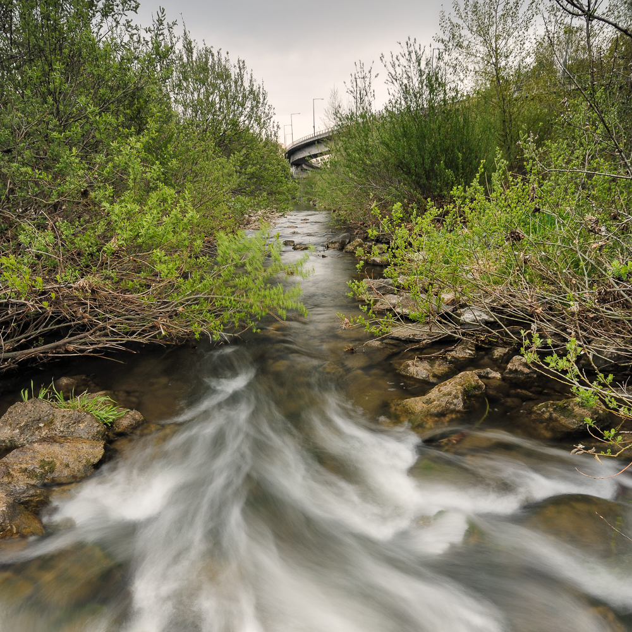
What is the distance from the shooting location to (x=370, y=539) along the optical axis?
344 cm

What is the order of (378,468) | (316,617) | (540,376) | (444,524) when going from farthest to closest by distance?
(540,376) > (378,468) > (444,524) > (316,617)

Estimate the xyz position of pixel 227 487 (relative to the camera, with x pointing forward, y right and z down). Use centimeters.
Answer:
(416, -97, 188)

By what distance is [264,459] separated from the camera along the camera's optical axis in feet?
15.0

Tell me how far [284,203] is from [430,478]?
1486 centimetres

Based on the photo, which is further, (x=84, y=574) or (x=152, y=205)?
(x=152, y=205)

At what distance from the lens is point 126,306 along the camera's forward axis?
4.99m

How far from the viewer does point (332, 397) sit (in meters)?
5.55

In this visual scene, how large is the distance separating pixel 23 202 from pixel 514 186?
22.9 feet

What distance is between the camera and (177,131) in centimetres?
993

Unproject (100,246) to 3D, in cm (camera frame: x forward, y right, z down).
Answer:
(536, -305, -98)

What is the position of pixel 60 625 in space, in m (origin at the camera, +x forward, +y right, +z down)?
(2.68, -1.80, 2.19)

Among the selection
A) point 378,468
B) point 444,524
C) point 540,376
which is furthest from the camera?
point 540,376

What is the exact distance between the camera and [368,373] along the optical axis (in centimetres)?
598

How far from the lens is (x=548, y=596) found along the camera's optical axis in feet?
9.16

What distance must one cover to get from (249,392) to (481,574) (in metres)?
3.82

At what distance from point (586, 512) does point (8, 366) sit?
6894mm

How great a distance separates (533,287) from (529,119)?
42.8 ft

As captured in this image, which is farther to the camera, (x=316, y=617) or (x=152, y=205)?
(x=152, y=205)

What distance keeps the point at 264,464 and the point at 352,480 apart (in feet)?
3.58

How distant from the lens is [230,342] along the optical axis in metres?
7.30

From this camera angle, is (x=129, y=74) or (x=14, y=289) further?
(x=129, y=74)

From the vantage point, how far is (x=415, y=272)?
5684 millimetres
